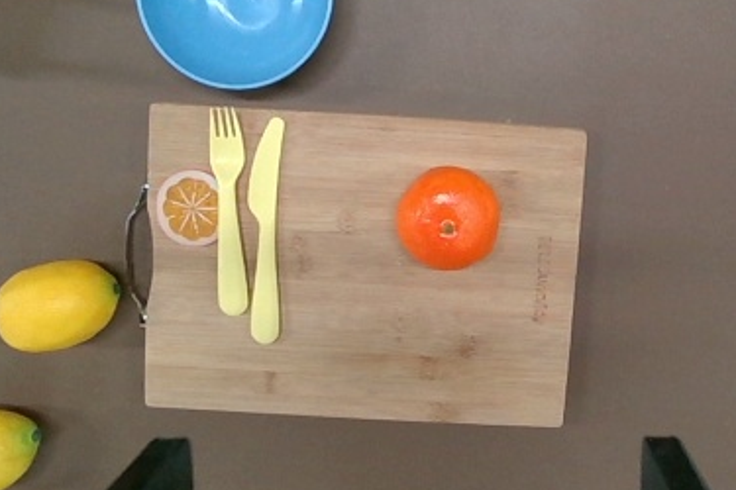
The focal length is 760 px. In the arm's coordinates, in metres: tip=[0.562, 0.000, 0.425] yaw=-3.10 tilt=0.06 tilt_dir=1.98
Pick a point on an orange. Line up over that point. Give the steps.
Orange: at (450, 208)
Where the gripper would land: (442, 182)
Error right in the picture ≈ 0.005 m
Error up in the picture ≈ -0.017 m
Picture right, in the arm's axes = (cos(yaw), sin(yaw)) = (cos(-3.10), sin(-3.10)) = (-0.999, -0.042)
Picture up, in the arm's axes = (-sin(yaw), cos(yaw)) = (0.042, -0.999)
Move = error right × picture right + error up × picture up = 0.005 × (-0.999, -0.042) + (-0.017) × (0.042, -0.999) = (-0.006, 0.017) m
Goal = tip + move = (0.562, 0.000) + (-0.006, 0.017) = (0.556, 0.017) m
Length of the move = √((-0.006)² + 0.017²) = 0.018 m
Already lined up (within 0.02 m)? 0.018 < 0.02, so yes
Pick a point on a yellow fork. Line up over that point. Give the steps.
Yellow fork: at (228, 157)
Where the gripper would land: (442, 182)
Error right in the picture ≈ -0.159 m
Error up in the picture ≈ 0.016 m
Picture right, in the arm's axes = (cos(yaw), sin(yaw)) = (cos(-3.10), sin(-3.10)) = (-0.999, -0.042)
Picture up, in the arm's axes = (-sin(yaw), cos(yaw)) = (0.042, -0.999)
Move = error right × picture right + error up × picture up = -0.159 × (-0.999, -0.042) + 0.016 × (0.042, -0.999) = (0.160, -0.009) m
Goal = tip + move = (0.562, 0.000) + (0.160, -0.009) = (0.722, -0.009) m
Length of the move = √(0.160² + (-0.009)²) = 0.160 m
Already lined up (within 0.02 m)? 0.160 ≥ 0.02, so no
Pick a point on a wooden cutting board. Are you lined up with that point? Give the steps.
Wooden cutting board: at (389, 340)
Where the gripper would land: (442, 182)
Error right in the picture ≈ -0.045 m
Error up in the picture ≈ -0.130 m
Picture right, in the arm's axes = (cos(yaw), sin(yaw)) = (cos(-3.10), sin(-3.10)) = (-0.999, -0.042)
Picture up, in the arm's axes = (-sin(yaw), cos(yaw)) = (0.042, -0.999)
Move = error right × picture right + error up × picture up = -0.045 × (-0.999, -0.042) + (-0.130) × (0.042, -0.999) = (0.039, 0.132) m
Goal = tip + move = (0.562, 0.000) + (0.039, 0.132) = (0.601, 0.132) m
Length of the move = √(0.039² + 0.132²) = 0.138 m
Lined up (within 0.02 m)? 0.138 ≥ 0.02, so no
